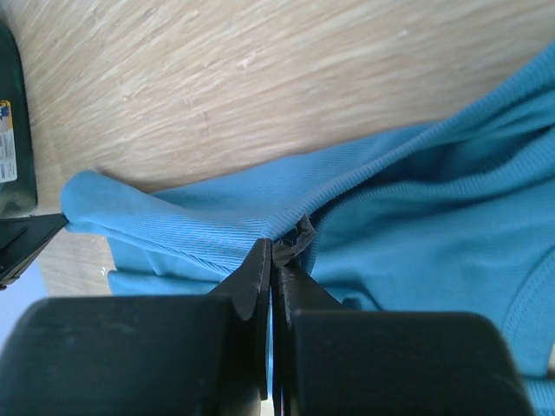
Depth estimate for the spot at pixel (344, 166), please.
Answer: 18.6 centimetres
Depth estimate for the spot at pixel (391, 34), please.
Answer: 15.9 centimetres
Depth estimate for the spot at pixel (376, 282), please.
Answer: 19.0 centimetres
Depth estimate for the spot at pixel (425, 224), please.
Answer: 16.5 centimetres
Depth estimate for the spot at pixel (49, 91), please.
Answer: 43.1 centimetres
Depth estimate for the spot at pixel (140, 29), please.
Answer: 28.1 centimetres
